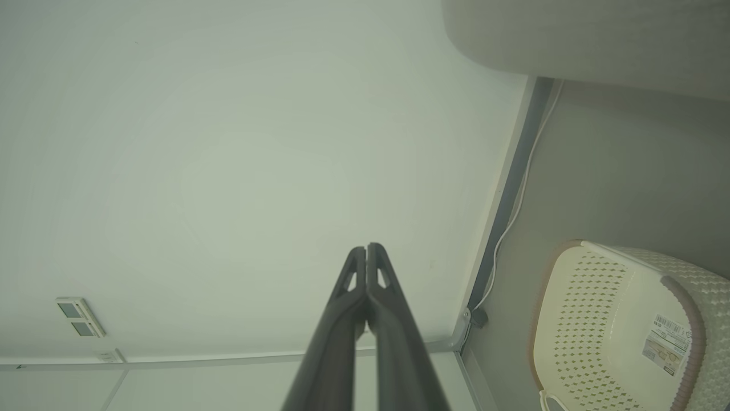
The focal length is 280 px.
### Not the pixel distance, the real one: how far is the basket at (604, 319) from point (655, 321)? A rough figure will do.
8 cm

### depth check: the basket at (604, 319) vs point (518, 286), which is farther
point (518, 286)

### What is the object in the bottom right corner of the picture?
A cream plastic basket

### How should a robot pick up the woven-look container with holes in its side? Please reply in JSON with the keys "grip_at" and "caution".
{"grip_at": "the rim or a handle", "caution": "grip gently so the thin plastic doesn't bend"}

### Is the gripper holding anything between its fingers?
No, the gripper's fingers are closed with nothing between them.

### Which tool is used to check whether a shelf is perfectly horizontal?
A spirit level

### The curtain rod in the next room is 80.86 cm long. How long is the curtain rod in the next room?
80.86 cm

